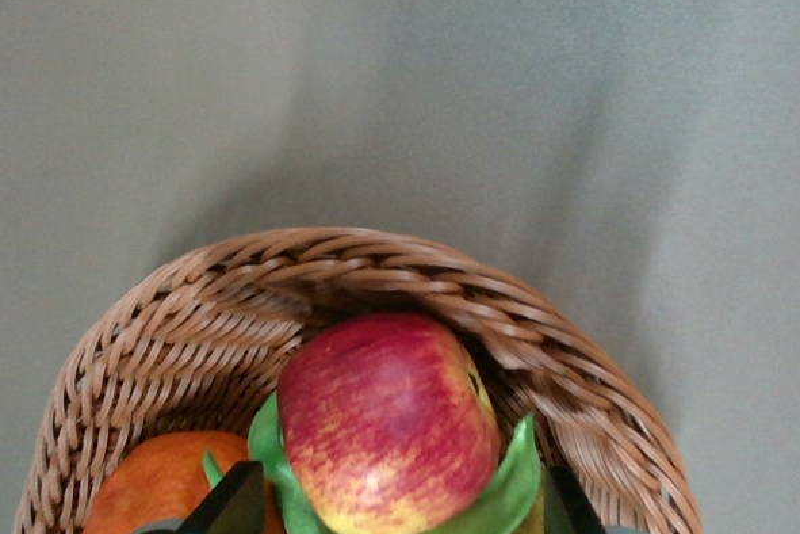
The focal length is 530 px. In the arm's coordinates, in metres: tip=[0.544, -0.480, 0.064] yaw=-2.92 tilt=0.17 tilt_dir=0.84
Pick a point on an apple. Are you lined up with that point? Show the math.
Apple: pixel (387, 445)
Going straight down, the gripper lands at: (404, 503)
Error right in the picture ≈ -0.001 m
Error up in the picture ≈ 0.026 m
Picture right, in the arm's axes = (cos(yaw), sin(yaw)) = (cos(-2.92), sin(-2.92)) = (-0.976, -0.220)
Picture up, in the arm's axes = (-sin(yaw), cos(yaw)) = (0.220, -0.976)
Move = error right × picture right + error up × picture up = -0.001 × (-0.976, -0.220) + 0.026 × (0.220, -0.976) = (0.007, -0.025) m
Target = tip + move = (0.544, -0.480) + (0.007, -0.025) = (0.551, -0.505) m
Length of the move = √(0.007² + (-0.025)²) = 0.026 m
Lined up (within 0.02 m)? 0.026 ≥ 0.02, so no
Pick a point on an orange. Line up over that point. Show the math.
Orange: pixel (156, 494)
Going straight down, the gripper lands at: (404, 503)
Error right in the picture ≈ -0.089 m
Error up in the picture ≈ -0.005 m
Picture right, in the arm's axes = (cos(yaw), sin(yaw)) = (cos(-2.92), sin(-2.92)) = (-0.976, -0.220)
Picture up, in the arm's axes = (-sin(yaw), cos(yaw)) = (0.220, -0.976)
Move = error right × picture right + error up × picture up = -0.089 × (-0.976, -0.220) + (-0.005) × (0.220, -0.976) = (0.086, 0.024) m
Target = tip + move = (0.544, -0.480) + (0.086, 0.024) = (0.630, -0.456) m
Length of the move = √(0.086² + 0.024²) = 0.089 m
Lined up before the move (within 0.02 m)? 0.089 ≥ 0.02, so no
